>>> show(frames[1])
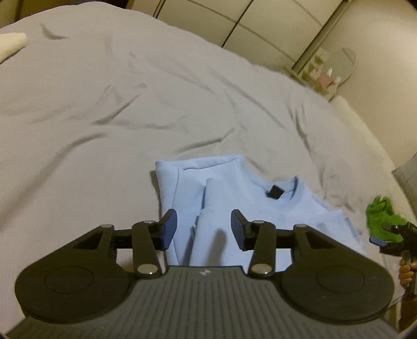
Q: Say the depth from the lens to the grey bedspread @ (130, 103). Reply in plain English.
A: The depth at the grey bedspread @ (130, 103) is 12.5 inches.
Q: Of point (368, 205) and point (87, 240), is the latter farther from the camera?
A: Nope.
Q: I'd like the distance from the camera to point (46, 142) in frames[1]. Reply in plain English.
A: The depth of point (46, 142) in frames[1] is 7.1 inches.
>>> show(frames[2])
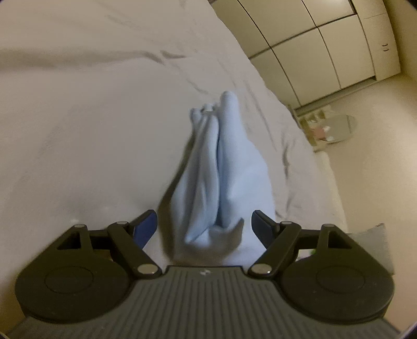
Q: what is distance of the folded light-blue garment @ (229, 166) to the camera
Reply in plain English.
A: The distance between the lens and the folded light-blue garment @ (229, 166) is 7.6 inches.
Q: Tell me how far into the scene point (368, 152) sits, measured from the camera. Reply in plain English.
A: From the viewpoint of this photo, point (368, 152) is 55.6 inches away.
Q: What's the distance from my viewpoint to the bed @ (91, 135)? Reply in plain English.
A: Along the camera's viewing axis, the bed @ (91, 135) is 4.9 inches out.
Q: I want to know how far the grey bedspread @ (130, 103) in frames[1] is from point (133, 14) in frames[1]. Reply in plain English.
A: As the crow flies, the grey bedspread @ (130, 103) in frames[1] to point (133, 14) in frames[1] is 33.4 inches.
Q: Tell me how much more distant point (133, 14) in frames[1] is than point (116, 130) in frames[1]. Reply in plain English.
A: The range offset of point (133, 14) in frames[1] beyond point (116, 130) in frames[1] is 18.5 inches.
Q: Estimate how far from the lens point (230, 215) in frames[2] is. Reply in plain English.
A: Point (230, 215) in frames[2] is at a depth of 6.5 inches.
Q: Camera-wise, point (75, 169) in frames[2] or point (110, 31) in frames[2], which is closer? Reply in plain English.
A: Out of point (75, 169) in frames[2] and point (110, 31) in frames[2], closest to the camera is point (75, 169) in frames[2].
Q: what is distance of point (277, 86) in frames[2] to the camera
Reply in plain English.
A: Measured from the camera, point (277, 86) in frames[2] is 80.4 inches away.
